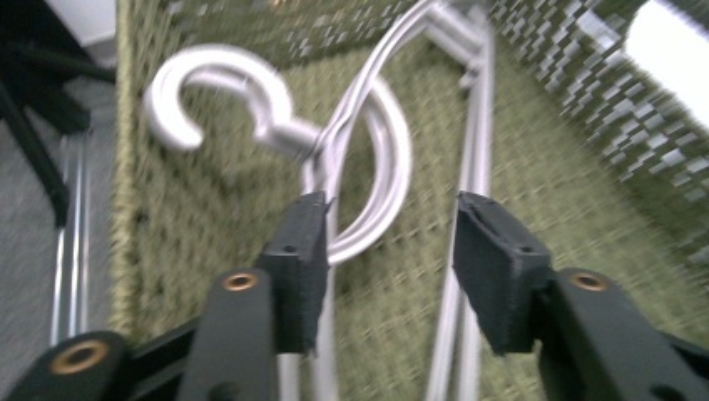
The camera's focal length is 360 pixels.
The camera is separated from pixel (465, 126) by 267 mm.
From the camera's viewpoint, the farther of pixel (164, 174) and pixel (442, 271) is pixel (442, 271).
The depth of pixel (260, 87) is 191 mm.
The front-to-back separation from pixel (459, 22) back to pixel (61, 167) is 808 mm.
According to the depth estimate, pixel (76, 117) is 1106 mm from the camera.
